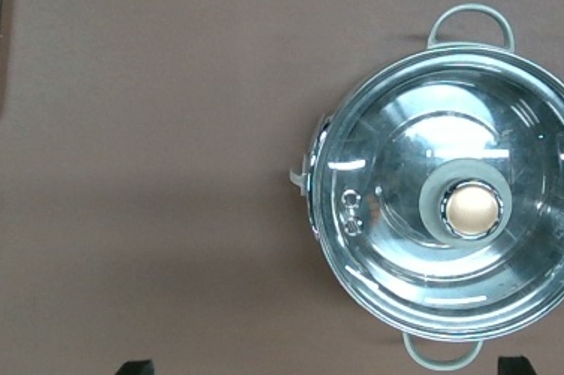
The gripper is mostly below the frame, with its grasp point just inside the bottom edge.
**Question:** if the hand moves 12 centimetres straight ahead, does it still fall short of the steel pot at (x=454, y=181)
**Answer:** Yes.

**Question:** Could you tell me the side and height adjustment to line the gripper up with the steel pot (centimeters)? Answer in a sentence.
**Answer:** Move the gripper 7.9 centimetres to the right and 1.0 centimetres up.

